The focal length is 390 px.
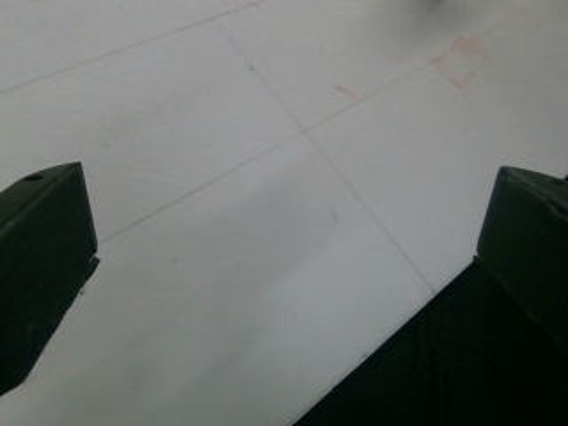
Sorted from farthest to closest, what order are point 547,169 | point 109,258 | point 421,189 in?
point 547,169 > point 421,189 > point 109,258

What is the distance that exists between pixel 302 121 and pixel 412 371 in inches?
5.41

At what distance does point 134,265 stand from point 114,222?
0.02m

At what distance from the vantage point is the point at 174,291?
0.16 metres

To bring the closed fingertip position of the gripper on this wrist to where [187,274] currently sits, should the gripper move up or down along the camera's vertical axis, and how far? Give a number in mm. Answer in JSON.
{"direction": "down", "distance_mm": 31}

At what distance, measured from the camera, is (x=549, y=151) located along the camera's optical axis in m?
0.26

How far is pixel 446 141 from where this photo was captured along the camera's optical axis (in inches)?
9.31

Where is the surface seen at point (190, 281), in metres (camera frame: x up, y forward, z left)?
(-0.030, 0.166, 0.041)

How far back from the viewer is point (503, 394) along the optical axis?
7.18 inches

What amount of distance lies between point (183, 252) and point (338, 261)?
7.3 cm

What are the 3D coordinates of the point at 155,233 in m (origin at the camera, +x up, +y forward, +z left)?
(-0.009, 0.171, 0.058)

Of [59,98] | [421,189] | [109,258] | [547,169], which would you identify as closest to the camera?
[109,258]

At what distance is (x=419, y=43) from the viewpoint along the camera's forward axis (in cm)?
26.5

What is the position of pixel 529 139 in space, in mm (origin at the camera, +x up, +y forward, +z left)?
(47, 255, -158)

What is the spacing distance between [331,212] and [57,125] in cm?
14.0

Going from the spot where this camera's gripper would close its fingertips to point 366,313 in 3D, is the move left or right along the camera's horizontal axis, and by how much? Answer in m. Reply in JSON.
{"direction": "right", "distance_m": 0.039}

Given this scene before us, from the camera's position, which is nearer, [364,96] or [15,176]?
[15,176]

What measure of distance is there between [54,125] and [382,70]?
7.54 inches

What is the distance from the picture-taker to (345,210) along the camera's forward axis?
0.657ft

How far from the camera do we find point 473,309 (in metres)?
0.20

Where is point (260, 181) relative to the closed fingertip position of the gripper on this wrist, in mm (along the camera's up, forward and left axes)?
(11, 87, 11)

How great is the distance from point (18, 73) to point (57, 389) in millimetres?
152

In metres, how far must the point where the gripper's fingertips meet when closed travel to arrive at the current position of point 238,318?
0.08

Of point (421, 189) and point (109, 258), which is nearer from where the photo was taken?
point (109, 258)

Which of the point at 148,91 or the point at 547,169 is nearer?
the point at 148,91

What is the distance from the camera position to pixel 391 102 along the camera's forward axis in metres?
0.24

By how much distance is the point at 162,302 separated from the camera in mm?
160
